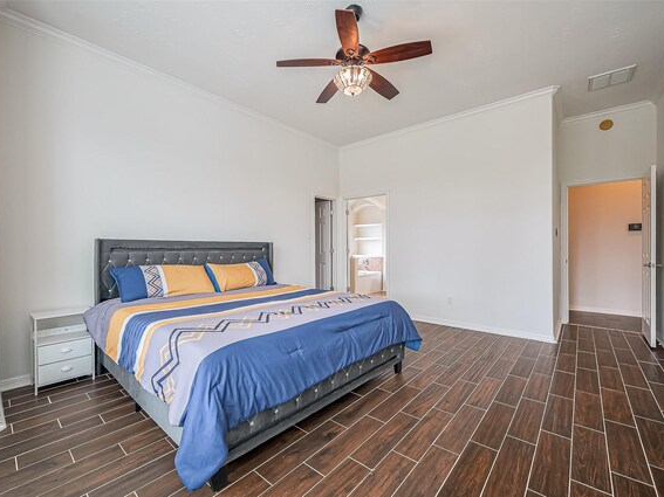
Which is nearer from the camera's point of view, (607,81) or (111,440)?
(111,440)

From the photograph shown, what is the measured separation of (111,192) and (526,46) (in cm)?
439

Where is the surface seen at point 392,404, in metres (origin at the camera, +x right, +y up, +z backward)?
(0.47, -1.22, -2.43)

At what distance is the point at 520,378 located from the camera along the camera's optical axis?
2907 mm

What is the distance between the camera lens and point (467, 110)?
4508 millimetres

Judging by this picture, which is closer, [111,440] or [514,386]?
[111,440]

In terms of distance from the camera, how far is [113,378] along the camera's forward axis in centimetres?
283

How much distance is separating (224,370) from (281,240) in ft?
11.8

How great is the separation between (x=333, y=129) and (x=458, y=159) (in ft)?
6.77

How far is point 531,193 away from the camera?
4.07 m

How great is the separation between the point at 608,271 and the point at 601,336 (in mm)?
2003

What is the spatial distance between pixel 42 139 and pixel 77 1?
3.92ft

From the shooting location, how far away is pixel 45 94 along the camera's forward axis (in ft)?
8.96

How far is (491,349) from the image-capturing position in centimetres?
370

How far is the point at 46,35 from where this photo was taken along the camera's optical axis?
8.89ft

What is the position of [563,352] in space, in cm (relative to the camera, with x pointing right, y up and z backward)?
(262, -118, -359)

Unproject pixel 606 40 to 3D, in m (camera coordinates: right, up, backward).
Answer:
(2.56, 1.96, -2.97)

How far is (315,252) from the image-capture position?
5.81 meters

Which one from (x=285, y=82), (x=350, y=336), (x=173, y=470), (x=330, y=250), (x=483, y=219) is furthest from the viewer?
(x=330, y=250)

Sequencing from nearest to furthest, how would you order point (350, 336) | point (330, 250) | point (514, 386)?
1. point (350, 336)
2. point (514, 386)
3. point (330, 250)

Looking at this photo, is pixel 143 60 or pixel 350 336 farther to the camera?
pixel 143 60

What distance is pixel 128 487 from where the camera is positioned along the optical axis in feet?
5.09

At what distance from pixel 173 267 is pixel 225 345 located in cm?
199
